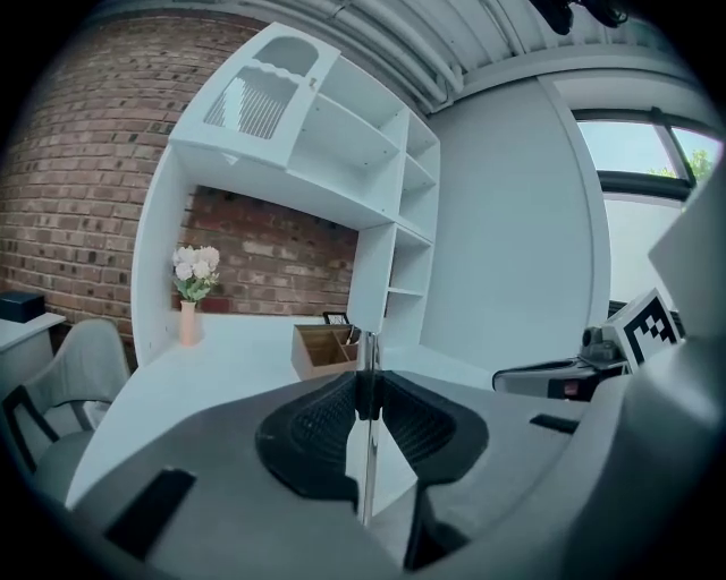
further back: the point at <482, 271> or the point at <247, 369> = point at <482, 271>
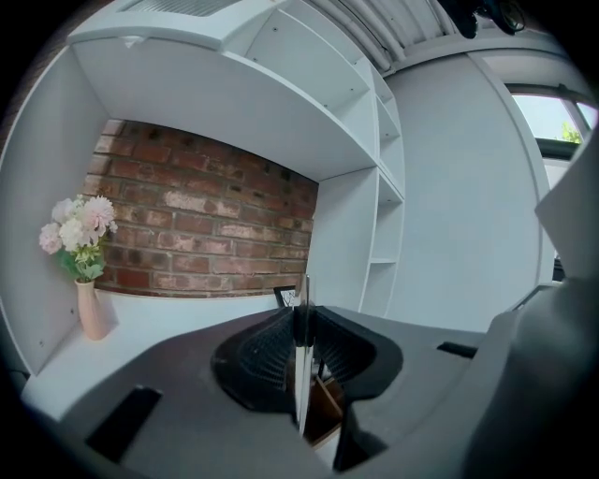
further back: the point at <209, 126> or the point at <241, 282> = point at <241, 282>
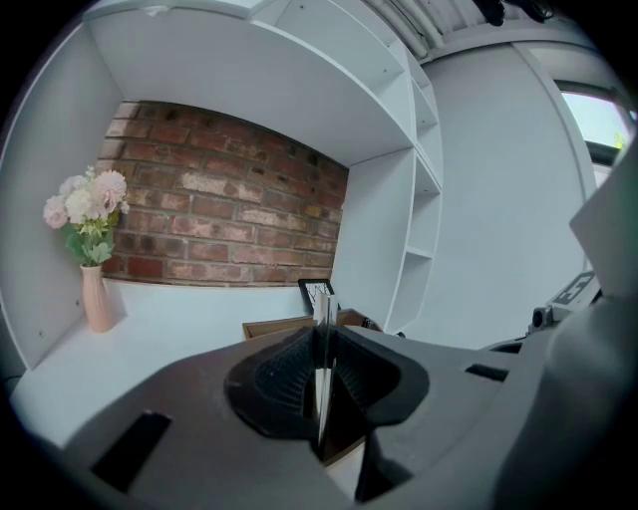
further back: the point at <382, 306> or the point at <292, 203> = point at <292, 203>
